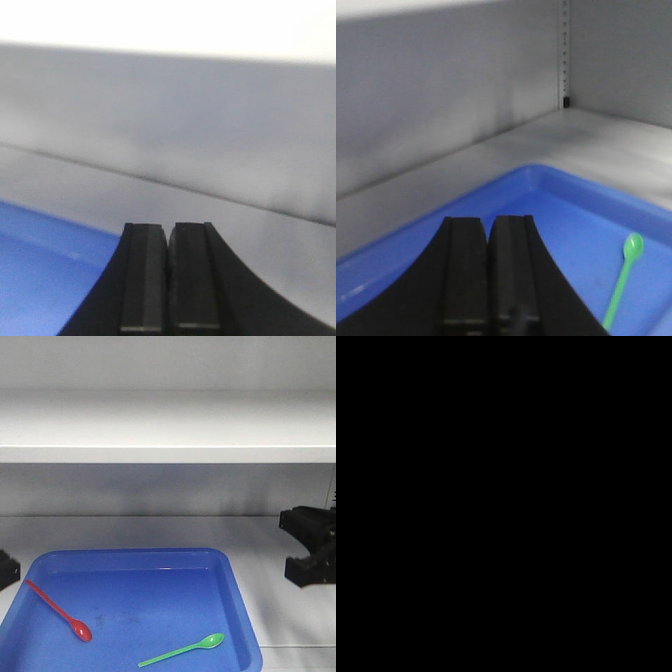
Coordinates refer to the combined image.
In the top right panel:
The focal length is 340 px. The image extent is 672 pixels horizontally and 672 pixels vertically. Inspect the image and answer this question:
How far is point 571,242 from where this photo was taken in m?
0.381

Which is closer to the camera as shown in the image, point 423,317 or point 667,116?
point 423,317

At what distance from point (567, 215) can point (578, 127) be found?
29.2cm

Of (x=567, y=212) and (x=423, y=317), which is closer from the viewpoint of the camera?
(x=423, y=317)

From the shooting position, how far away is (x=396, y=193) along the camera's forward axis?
504 mm

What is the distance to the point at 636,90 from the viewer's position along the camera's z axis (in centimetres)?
65.3

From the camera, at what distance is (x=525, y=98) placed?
2.300 feet

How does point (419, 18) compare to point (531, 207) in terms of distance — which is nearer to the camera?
point (531, 207)

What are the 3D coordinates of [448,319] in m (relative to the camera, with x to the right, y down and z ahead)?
(-0.011, 0.030, 0.069)

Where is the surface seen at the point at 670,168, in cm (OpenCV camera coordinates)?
(23.7, 0.0, 51.1)

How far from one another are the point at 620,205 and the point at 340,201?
0.382 m

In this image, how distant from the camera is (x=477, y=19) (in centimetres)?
56.4

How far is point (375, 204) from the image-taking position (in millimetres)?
483

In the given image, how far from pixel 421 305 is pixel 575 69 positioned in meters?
0.728

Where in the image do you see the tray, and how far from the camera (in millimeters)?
(565, 184), 443 millimeters

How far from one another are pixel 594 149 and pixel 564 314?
0.530m

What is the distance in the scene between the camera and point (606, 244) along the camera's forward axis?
1.226 feet

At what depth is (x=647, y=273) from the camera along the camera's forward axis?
33.6 cm
